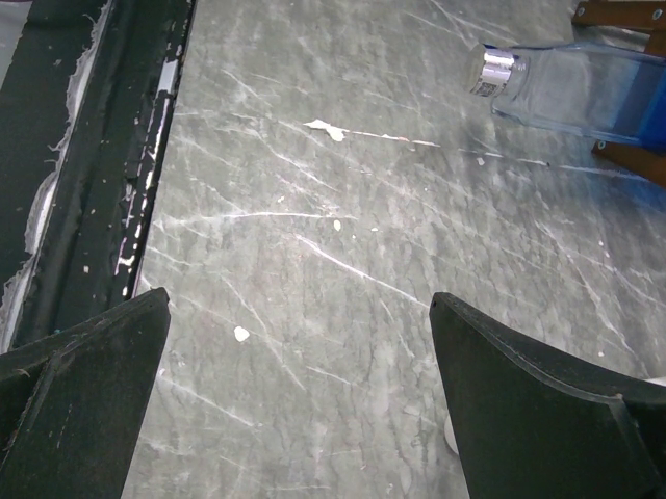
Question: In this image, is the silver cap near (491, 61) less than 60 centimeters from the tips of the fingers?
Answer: Yes

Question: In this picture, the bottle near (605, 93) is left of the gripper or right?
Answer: Right

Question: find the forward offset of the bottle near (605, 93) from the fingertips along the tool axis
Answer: ~20.8 centimeters

